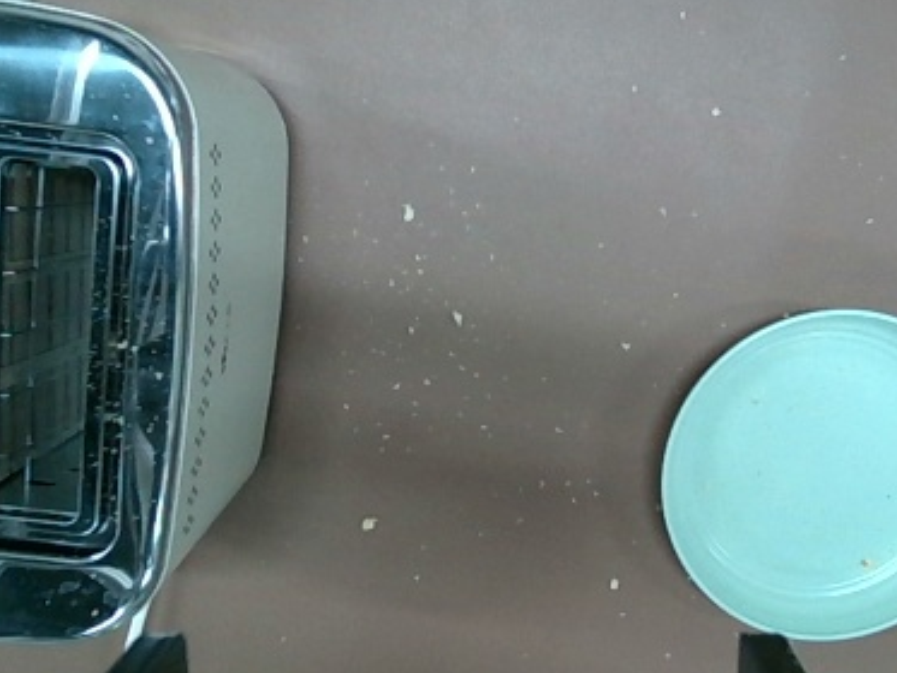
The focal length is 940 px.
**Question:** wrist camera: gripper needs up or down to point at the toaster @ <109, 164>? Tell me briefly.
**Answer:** The gripper should go up.

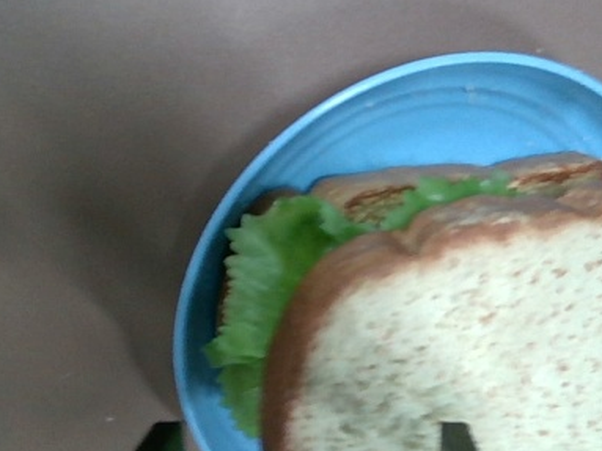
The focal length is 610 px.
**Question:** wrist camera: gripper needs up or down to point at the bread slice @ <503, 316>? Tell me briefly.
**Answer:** The gripper should go up.

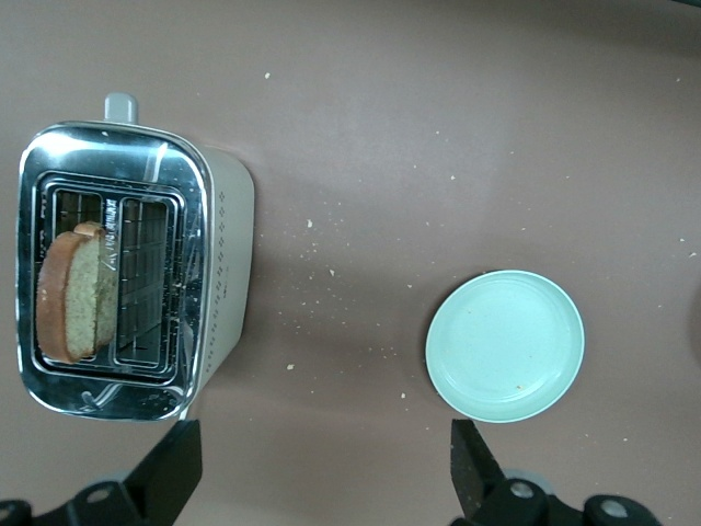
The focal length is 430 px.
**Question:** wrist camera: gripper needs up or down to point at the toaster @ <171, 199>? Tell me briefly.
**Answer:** The gripper should go up.

